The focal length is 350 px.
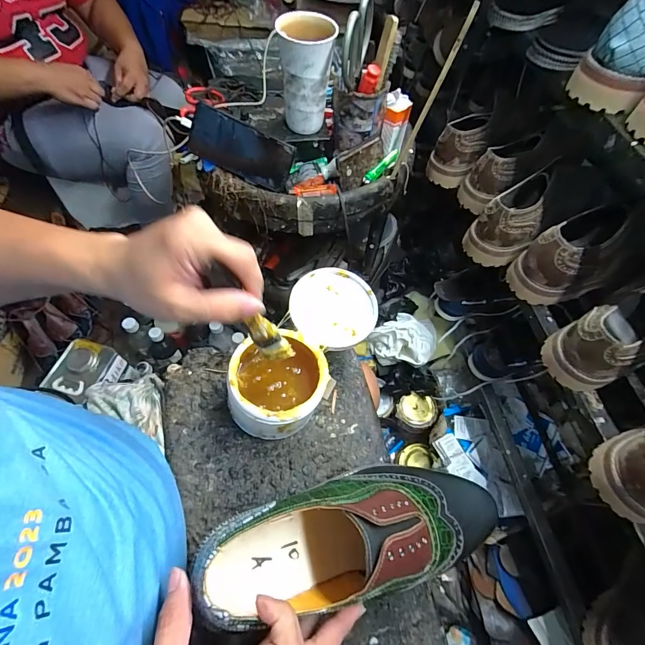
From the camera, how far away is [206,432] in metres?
0.404

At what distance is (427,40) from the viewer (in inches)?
29.79

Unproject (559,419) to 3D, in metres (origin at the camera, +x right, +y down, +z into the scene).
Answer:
(0.510, 0.210, 0.755)

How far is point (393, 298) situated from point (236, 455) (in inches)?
23.66

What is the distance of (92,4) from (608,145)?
1146 mm

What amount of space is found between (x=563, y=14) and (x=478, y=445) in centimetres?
74.4

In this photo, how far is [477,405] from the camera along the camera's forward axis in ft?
2.713

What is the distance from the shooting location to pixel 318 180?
1.904ft

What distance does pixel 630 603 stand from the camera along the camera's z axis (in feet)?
1.639

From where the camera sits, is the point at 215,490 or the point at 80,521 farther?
the point at 215,490

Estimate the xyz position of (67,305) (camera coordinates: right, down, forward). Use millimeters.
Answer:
(-690, -45, 949)

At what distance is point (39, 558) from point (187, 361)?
256 mm

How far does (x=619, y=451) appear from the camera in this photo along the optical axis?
1.266 ft

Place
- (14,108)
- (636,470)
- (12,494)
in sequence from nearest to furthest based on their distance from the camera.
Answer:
(12,494) → (636,470) → (14,108)

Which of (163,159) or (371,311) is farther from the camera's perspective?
(163,159)

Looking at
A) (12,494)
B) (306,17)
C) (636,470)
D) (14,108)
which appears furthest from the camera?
(14,108)

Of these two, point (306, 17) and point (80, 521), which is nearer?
point (80, 521)

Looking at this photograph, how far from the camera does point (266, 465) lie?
0.397 m

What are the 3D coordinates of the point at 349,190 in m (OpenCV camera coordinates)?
(0.043, -0.214, 0.570)

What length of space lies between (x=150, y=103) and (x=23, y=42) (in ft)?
0.848

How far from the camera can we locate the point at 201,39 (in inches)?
41.62

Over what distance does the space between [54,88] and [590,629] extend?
1.323 meters

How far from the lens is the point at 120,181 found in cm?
96.0
